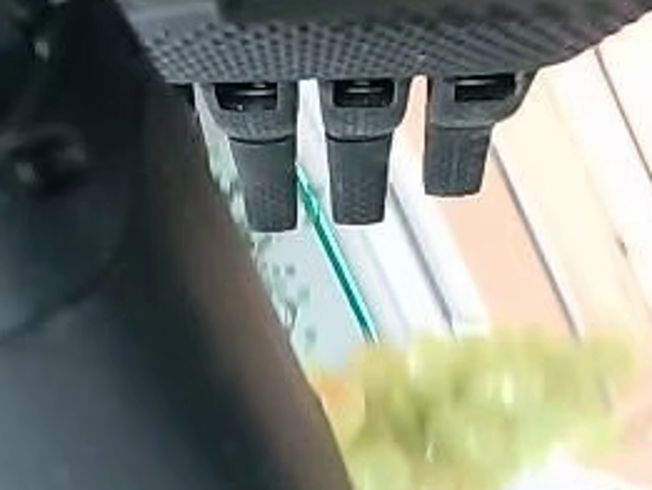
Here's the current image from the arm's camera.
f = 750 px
Say the depth of pixel (473, 123). Round it. Reply in plain English.
Looks like 15 cm.
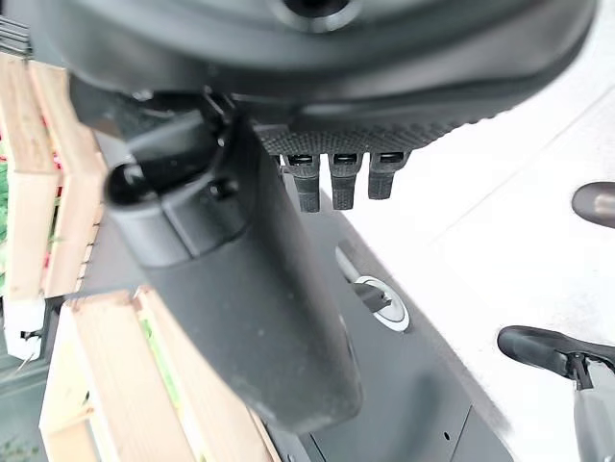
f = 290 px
Say the depth of pixel (407, 395). Round it. Reply in plain English.
Looks like 45 cm.
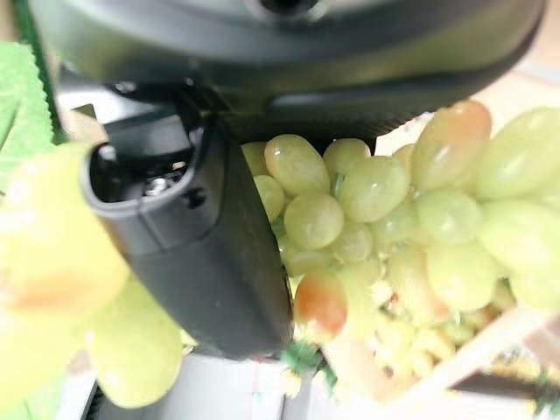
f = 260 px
Say the depth of pixel (6, 382). Round it. Reply in plain English.
Looks like 9 cm.
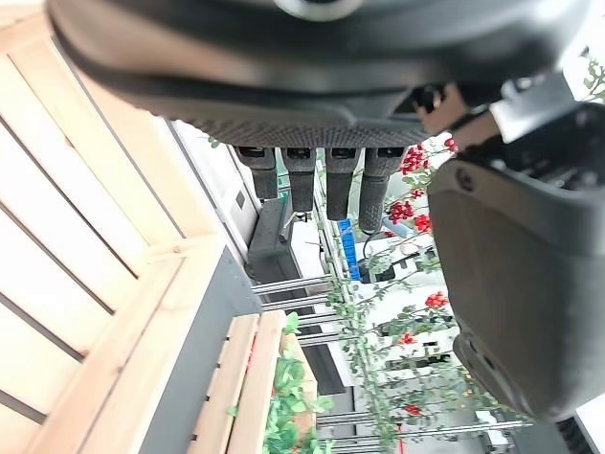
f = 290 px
Say the depth of pixel (463, 354). Round it. Reply in plain English.
Looks like 9 cm.
